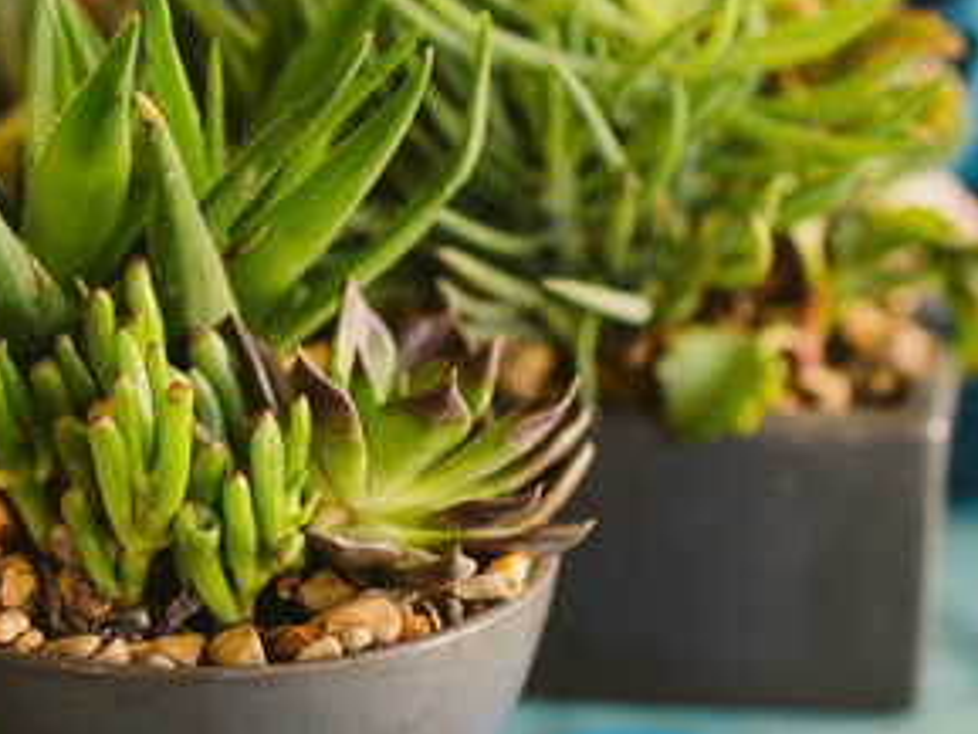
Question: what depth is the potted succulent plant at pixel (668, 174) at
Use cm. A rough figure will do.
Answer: Its depth is about 61 cm.

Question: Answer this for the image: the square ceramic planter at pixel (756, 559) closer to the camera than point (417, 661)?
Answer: No

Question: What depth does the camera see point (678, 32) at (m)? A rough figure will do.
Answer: About 0.60 m.

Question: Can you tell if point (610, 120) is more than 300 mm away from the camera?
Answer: Yes

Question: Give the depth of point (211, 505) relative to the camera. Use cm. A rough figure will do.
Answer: Roughly 55 cm.

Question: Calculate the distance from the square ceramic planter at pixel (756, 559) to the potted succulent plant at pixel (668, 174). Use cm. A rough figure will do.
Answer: approx 7 cm

